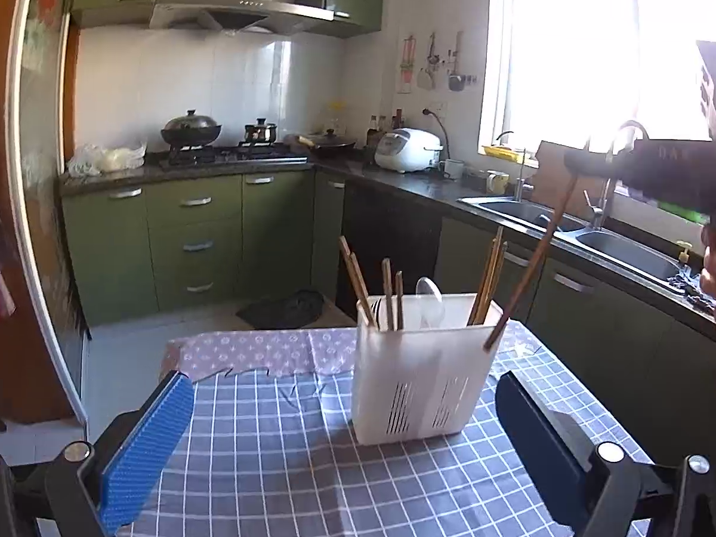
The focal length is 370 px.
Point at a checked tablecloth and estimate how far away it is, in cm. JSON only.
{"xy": [323, 527], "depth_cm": 27.7}
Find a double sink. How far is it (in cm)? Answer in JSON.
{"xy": [586, 228], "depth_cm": 107.5}
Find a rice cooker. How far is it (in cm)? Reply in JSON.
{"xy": [407, 150], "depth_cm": 164.5}
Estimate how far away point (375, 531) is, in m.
0.275
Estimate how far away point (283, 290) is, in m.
2.089
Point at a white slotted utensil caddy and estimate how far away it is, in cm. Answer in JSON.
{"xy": [422, 369], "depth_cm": 33.1}
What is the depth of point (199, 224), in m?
1.654
